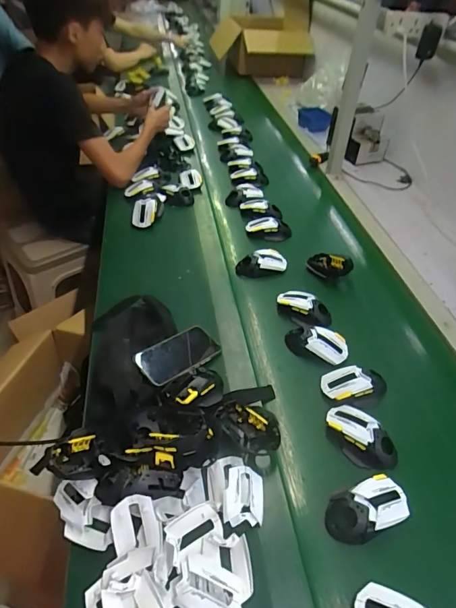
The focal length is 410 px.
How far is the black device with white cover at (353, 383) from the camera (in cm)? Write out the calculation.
Opposite edges: (320, 389), (383, 379)
Real size ≈ 11.2 cm
Size in pixels = √((383 − 320)² + (389 − 379)²) = 64 px
Depth = focal length × real size / size in pixels = 410 × 11.2 / 64 = 71.8 cm
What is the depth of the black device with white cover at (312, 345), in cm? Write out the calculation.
Opposite edges: (285, 334), (348, 353)
Real size ≈ 12.7 cm
Size in pixels = √((348 − 285)² + (353 − 334)²) = 66 px
Depth = focal length × real size / size in pixels = 410 × 12.7 / 66 = 78.9 cm
